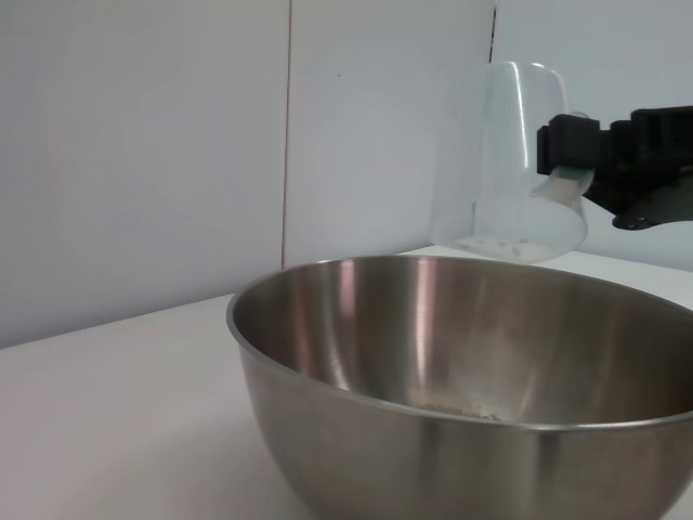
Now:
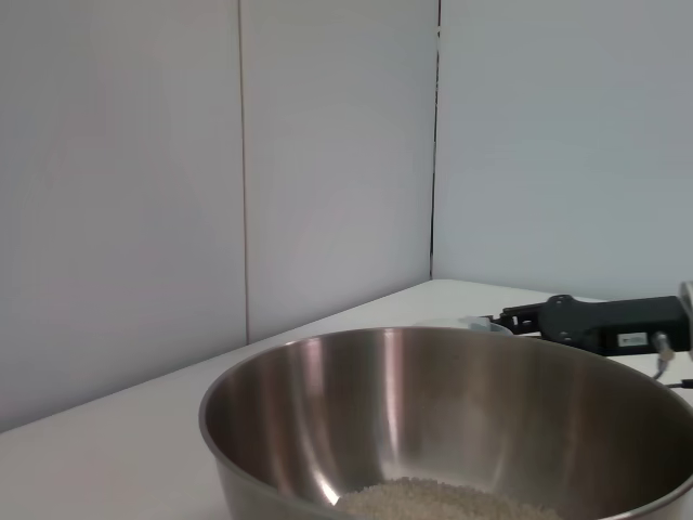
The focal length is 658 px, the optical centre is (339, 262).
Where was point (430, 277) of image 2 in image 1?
[472, 234]
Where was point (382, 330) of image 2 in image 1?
[417, 258]
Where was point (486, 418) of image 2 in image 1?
[517, 351]
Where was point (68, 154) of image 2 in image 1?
[117, 72]
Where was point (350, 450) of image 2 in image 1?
[377, 372]
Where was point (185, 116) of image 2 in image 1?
[234, 43]
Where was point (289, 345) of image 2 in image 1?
[322, 263]
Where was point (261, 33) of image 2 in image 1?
out of view
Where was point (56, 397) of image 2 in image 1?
[96, 311]
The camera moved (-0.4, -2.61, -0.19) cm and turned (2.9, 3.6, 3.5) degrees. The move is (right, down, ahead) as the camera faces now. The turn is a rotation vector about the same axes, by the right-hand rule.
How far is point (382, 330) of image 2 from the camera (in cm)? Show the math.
Same point in image 1: (417, 258)
Lens distortion: small
Without the rotation = (417, 258) rotated by (-2.9, -3.6, -3.5) degrees = (376, 288)
Parallax in y = 288 - 330 = -42 px
Pixels from centre = 288 - 262 = 26 px
Depth = (focal length * move down - pixels from centre * move ahead) / parallax = (658 * (-2.61) - 26 * (-0.19)) / (-42) = (-1717.38 - (-4.94)) / (-42) = -1712.44 / (-42) = 40.8 cm
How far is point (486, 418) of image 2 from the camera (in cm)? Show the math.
Same point in image 1: (517, 351)
Lens distortion: small
Without the rotation = (517, 351) rotated by (-2.9, -3.6, -3.5) degrees = (481, 374)
Parallax in y = 374 - 418 = -44 px
Pixels from centre = 374 - 262 = 112 px
Depth = (focal length * move down - pixels from centre * move ahead) / parallax = (658 * (-2.61) - 112 * (-0.19)) / (-44) = (-1717.38 - (-21.28)) / (-44) = -1696.1 / (-44) = 38.5 cm
